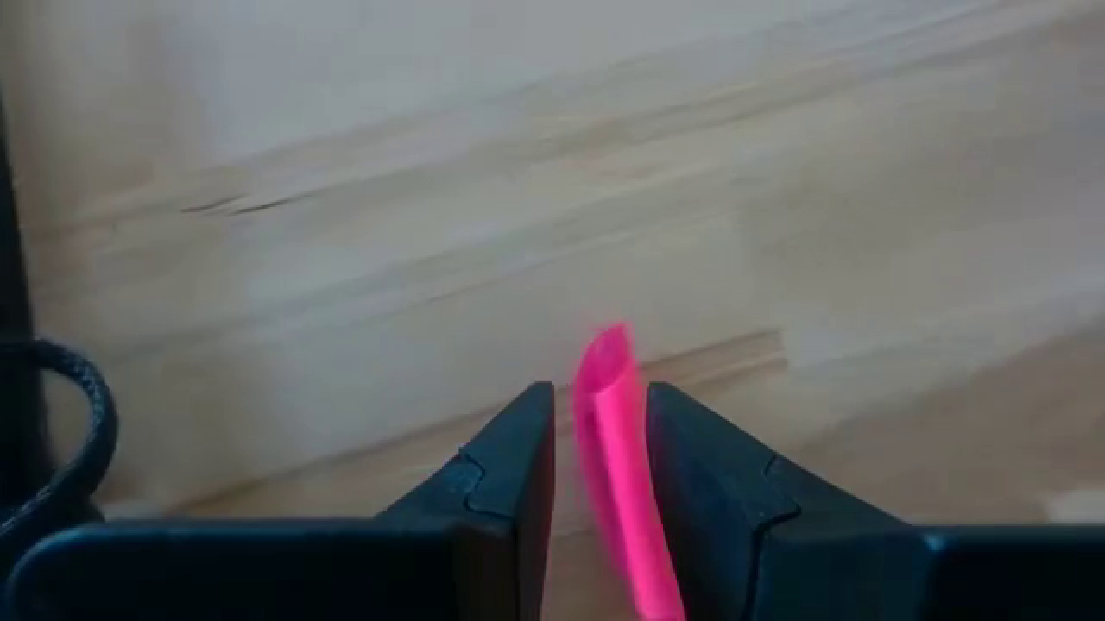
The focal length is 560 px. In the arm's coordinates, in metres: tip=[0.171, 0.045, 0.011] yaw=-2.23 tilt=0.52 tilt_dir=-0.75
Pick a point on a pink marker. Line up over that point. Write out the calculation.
Pink marker: at (608, 390)
Spot straight below the gripper: (598, 413)
Error right in the image ≈ 0.002 m
Error up in the image ≈ 0.004 m
Image right, in the arm's axes = (cos(yaw), sin(yaw)) = (cos(-2.23), sin(-2.23)) = (-0.612, -0.790)
Image up, in the arm's axes = (-sin(yaw), cos(yaw)) = (0.790, -0.612)
Move = error right × image right + error up × image up = 0.002 × (-0.612, -0.790) + 0.004 × (0.790, -0.612) = (0.002, -0.004) m
Goal = tip + move = (0.171, 0.045) + (0.002, -0.004) = (0.173, 0.041) m
Distance to move = √(0.002² + (-0.004)²) = 0.004 m
Lined up to begin with (within 0.02 m)? 0.004 < 0.02, so yes
